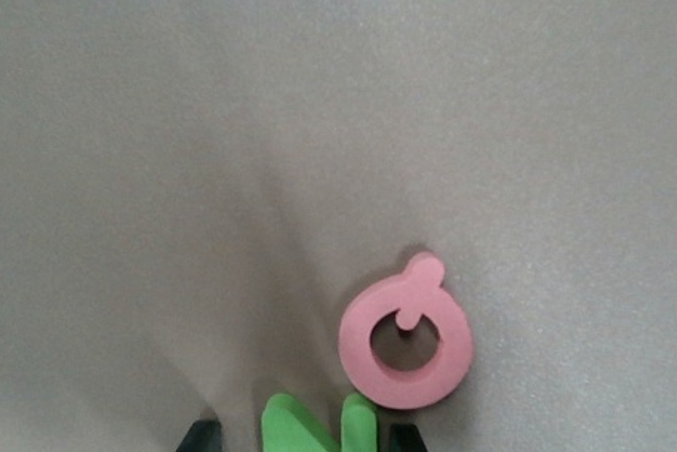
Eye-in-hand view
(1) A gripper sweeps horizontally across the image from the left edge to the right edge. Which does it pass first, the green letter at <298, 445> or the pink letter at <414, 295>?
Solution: the green letter
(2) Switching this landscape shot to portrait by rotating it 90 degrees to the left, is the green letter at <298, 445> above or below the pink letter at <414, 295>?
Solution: below
